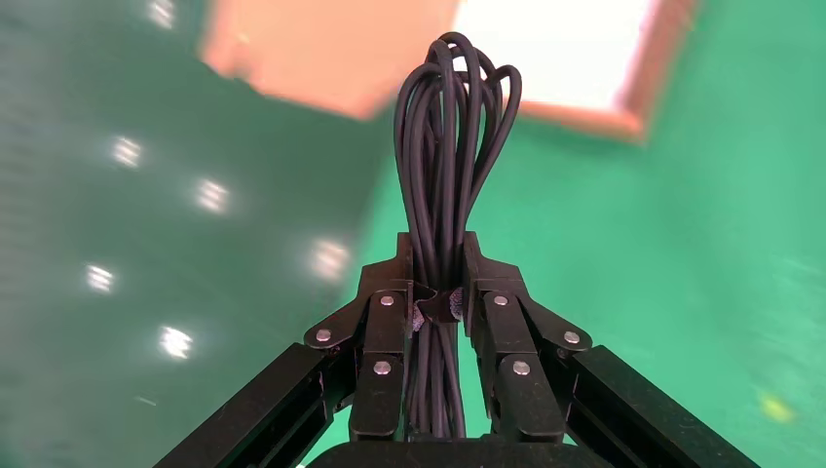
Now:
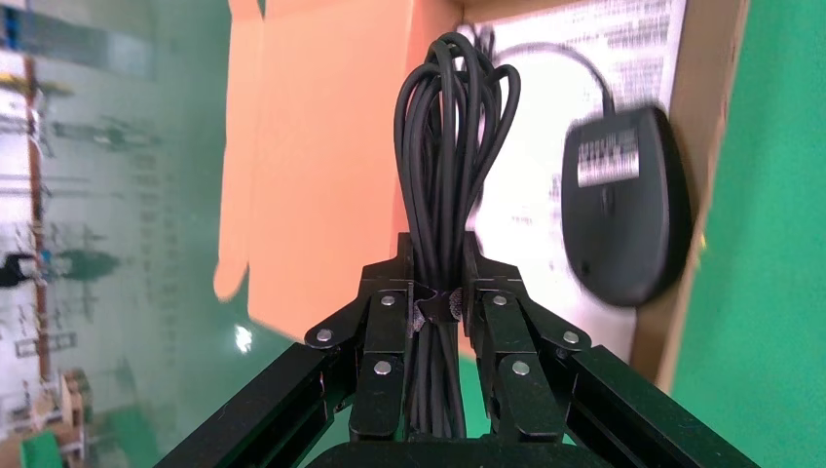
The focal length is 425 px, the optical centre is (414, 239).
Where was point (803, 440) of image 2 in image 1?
[672, 119]
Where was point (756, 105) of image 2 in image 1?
out of view
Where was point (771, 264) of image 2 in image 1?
out of view
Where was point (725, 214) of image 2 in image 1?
out of view
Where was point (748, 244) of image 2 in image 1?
out of view
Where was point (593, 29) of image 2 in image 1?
out of view
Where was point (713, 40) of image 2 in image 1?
out of view
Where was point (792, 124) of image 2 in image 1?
out of view
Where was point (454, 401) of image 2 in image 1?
on the gripper
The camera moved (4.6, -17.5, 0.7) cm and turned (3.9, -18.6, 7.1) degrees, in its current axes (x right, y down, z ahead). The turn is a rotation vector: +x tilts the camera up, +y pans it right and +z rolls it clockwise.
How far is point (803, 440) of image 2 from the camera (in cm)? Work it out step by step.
Match in image 1: (672, 119)
Lens distortion: small
With the camera's turn undone = (672, 119) rotated by (-3.9, 18.6, -7.1) degrees = (884, 68)
Shift in y = 68 - 440 = -372 px
Pixels from centre = 68 - 239 = -171 px
Depth = (focal length * move down - pixels from centre * move ahead) / shift = (425 * (-17.5) - (-171) * 0.7) / (-372) = (-7437.5 - (-119.7)) / (-372) = -7317.8 / (-372) = 19.7 cm
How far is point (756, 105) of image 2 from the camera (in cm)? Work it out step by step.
Match in image 1: out of view, so can't triangulate
Estimated depth ≈ 18.8 cm
